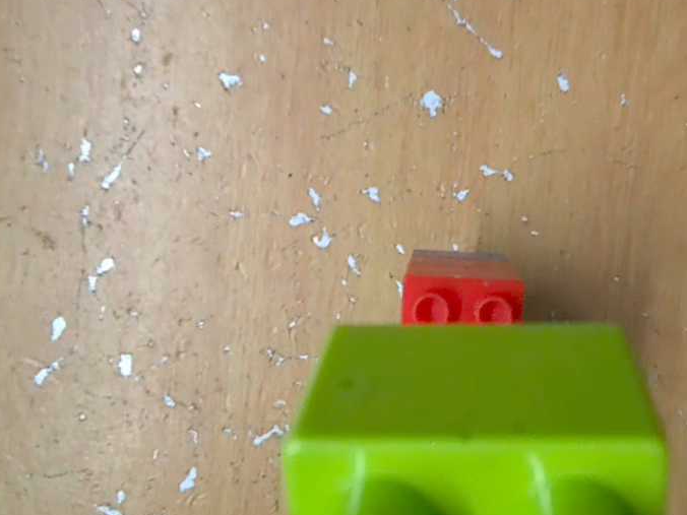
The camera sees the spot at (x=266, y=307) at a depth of 11.2 inches.
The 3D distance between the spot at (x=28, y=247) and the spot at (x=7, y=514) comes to 4.0 inches.
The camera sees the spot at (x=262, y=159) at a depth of 10.9 inches.
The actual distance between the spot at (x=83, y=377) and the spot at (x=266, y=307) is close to 3.1 inches.
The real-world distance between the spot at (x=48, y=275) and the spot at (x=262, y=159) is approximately 3.8 inches.
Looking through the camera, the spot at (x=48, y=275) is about 11.6 inches away.
